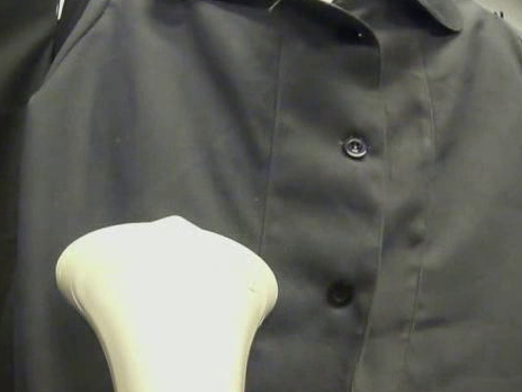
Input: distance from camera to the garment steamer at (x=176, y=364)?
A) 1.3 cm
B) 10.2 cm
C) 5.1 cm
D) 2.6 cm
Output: B
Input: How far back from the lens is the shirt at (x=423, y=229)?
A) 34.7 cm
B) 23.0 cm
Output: B
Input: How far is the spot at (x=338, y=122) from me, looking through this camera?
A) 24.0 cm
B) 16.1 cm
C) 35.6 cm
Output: A
